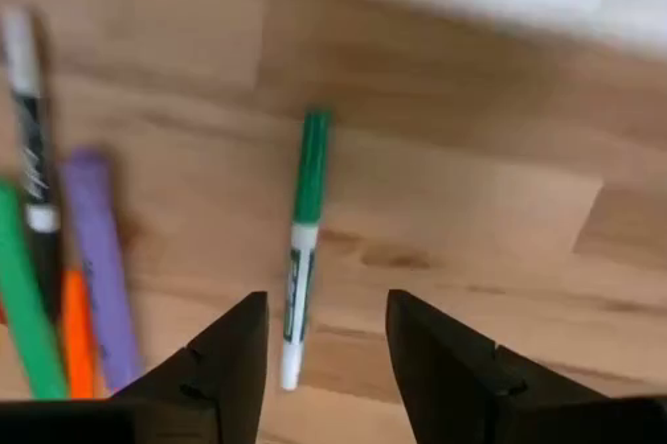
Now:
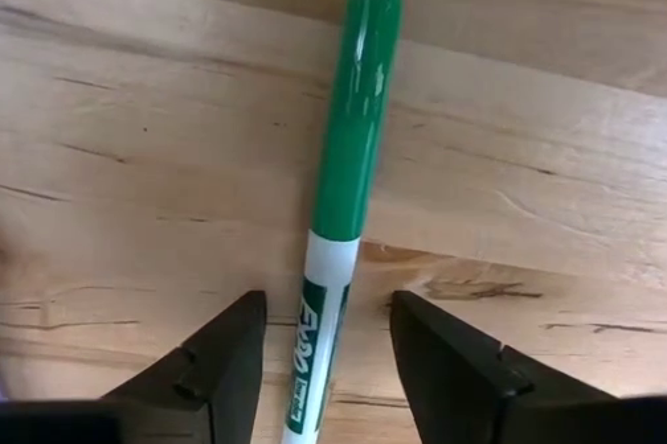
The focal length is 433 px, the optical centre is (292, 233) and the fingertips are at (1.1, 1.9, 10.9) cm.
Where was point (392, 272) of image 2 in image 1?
[339, 247]
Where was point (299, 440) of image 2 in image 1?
[290, 347]
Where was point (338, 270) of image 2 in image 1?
[307, 241]
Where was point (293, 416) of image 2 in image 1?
[286, 332]
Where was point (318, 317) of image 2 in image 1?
[297, 268]
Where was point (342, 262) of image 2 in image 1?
[309, 237]
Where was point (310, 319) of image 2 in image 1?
[294, 270]
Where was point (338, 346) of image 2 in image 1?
[313, 293]
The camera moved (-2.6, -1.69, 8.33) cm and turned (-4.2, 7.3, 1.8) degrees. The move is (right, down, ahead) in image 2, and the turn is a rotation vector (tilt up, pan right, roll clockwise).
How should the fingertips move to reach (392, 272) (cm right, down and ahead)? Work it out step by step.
In image 1: (339, 247)
Lens distortion: small
Corrected for the turn = (339, 247) rotated by (4.2, -7.3, -1.8) degrees = (284, 215)
Parallax in x = 284 - 392 = -108 px
Pixels from centre = 284 - 292 = -8 px
Depth = (focal length * move right - pixels from centre * move ahead) / parallax = (433 * (-2.6) - (-8) * 8.33) / (-108) = (-1125.8 - (-66.64)) / (-108) = -1059.16 / (-108) = 9.8 cm
Right of the camera = (x - centre x) * depth / focal length = (392 - 292) * 9.8 / 433 = 2.3 cm
Down from the camera = (y - centre y) * depth / focal length = (272 - 233) * 9.8 / 433 = 0.9 cm
Offset = (right, down, depth) - fingertips = (2.3, 0.9, 9.8) - (1.1, 1.9, 10.9) = (1.2, -1.0, -1.1) cm
Between the fingers? maybe
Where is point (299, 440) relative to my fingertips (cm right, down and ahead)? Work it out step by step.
In image 1: (290, 347)
Lens distortion: small
Corrected for the turn = (290, 347) rotated by (4.2, -7.3, -1.8) degrees = (238, 315)
Parallax in y = 315 - 440 = -125 px
Pixels from centre = 315 - 233 = 82 px
Depth = (focal length * move down - pixels from centre * move ahead) / parallax = (433 * (-1.69) - 82 * 8.33) / (-125) = (-731.77 - 683.06) / (-125) = -1414.83 / (-125) = 11.3 cm
Right of the camera = (x - centre x) * depth / focal length = (299 - 292) * 11.3 / 433 = 0.2 cm
Down from the camera = (y - centre y) * depth / focal length = (440 - 233) * 11.3 / 433 = 5.4 cm
Offset = (right, down, depth) - fingertips = (0.2, 5.4, 11.3) - (1.1, 1.9, 10.9) = (-0.9, 3.5, 0.4) cm
Between the fingers? no
